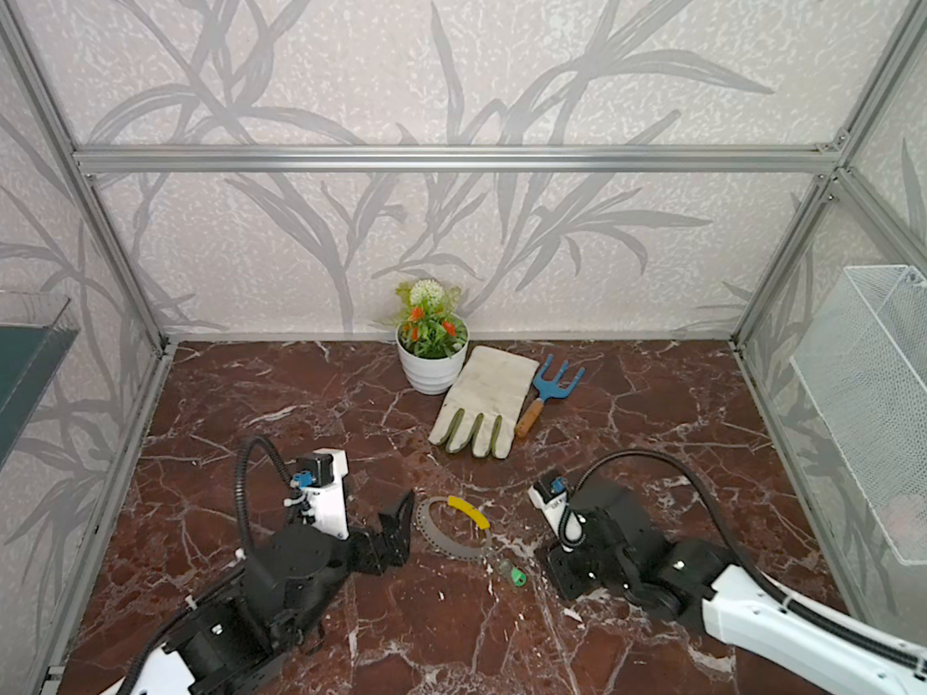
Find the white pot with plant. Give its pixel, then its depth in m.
(433, 338), 1.034 m
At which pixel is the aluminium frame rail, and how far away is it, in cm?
(786, 160), 97.9 cm
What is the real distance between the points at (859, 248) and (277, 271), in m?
0.985
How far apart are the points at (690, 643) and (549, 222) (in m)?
0.708
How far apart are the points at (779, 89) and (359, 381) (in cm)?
82.4
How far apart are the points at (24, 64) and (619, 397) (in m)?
1.066
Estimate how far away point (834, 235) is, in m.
1.026
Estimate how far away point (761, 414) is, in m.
1.157
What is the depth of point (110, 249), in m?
1.072
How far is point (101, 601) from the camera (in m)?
0.910
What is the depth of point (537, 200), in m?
1.062
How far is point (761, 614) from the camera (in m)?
0.526
